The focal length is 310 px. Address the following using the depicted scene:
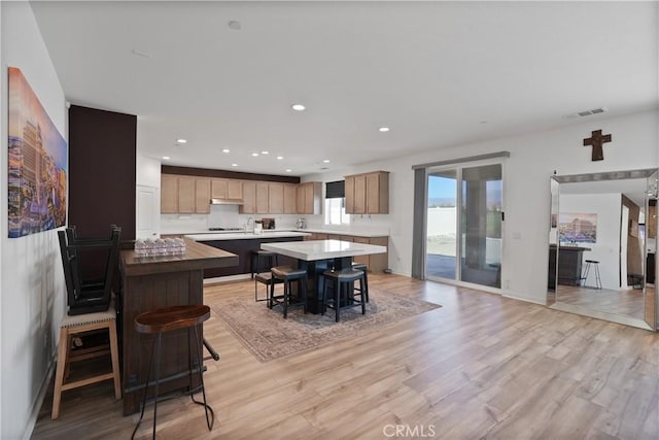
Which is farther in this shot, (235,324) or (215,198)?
(215,198)

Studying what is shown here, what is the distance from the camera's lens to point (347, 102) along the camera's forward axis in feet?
11.7

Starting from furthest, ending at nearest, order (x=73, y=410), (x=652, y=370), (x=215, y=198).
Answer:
(x=215, y=198) > (x=652, y=370) > (x=73, y=410)

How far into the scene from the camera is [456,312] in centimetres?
421

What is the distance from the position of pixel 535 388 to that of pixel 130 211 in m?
4.43

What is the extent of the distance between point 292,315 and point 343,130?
2769mm

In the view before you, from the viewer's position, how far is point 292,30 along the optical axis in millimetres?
2172

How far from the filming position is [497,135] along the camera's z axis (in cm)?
495

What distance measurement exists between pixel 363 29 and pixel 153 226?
22.9 ft

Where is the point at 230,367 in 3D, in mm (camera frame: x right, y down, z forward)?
(-870, 1289, 2730)

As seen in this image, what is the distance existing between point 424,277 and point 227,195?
5602mm

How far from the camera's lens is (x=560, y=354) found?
2979 millimetres

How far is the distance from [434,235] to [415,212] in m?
0.59

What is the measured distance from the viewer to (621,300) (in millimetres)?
3973

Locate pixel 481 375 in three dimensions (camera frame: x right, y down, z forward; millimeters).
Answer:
(1262, 1292, 2592)

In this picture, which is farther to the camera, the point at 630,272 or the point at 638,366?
the point at 630,272

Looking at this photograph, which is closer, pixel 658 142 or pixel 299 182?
pixel 658 142

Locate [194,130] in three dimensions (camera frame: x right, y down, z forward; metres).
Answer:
(-2.07, -1.37, 4.77)

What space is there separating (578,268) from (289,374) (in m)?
4.23

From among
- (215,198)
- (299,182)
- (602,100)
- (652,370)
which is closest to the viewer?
(652,370)

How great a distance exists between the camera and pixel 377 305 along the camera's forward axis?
177 inches

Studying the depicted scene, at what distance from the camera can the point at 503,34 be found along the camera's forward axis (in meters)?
2.20

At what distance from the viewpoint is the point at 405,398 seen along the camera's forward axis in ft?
7.45
